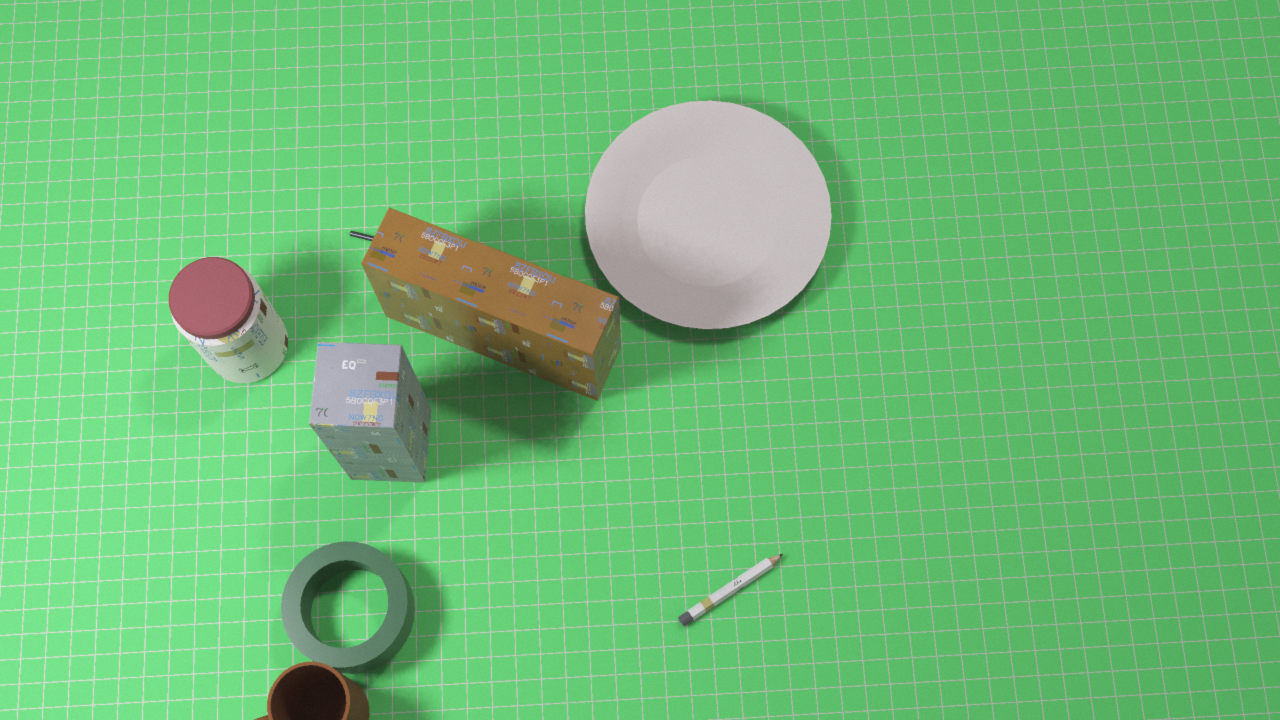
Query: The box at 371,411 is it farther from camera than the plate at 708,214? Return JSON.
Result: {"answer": false}
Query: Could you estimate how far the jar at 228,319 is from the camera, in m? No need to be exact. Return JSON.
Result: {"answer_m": 1.4}
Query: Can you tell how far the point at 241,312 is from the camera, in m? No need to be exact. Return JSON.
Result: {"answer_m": 1.4}
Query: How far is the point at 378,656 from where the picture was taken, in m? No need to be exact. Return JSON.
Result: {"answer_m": 1.4}
